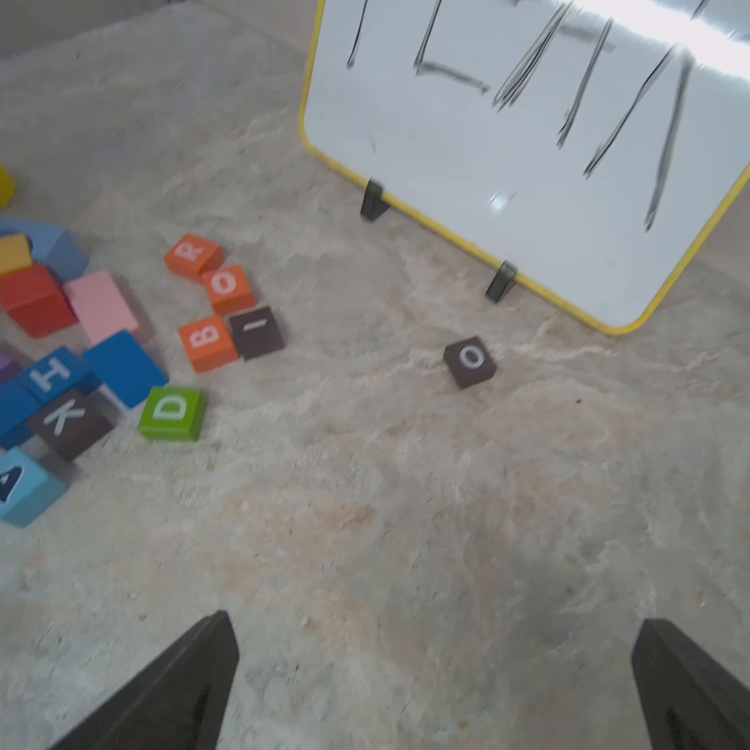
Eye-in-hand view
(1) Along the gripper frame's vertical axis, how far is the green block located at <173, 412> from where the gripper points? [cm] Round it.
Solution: Move the gripper 4 cm down.
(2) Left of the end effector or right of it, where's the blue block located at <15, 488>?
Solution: I'd say left.
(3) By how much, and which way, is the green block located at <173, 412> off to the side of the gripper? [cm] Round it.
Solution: 17 cm to the left, roughly.
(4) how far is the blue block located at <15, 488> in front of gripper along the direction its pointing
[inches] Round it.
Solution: Roughly 5 in.
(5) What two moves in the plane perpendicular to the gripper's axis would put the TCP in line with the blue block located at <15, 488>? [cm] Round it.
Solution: It's 23 cm to the left and 6 cm down.
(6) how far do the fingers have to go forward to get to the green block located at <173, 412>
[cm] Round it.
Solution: Around 17 cm to go.
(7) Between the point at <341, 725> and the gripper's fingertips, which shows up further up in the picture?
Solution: In the picture, the gripper's fingertips appear further up.
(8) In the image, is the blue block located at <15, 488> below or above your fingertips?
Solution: In the image, the blue block located at <15, 488> is above the fingertips.
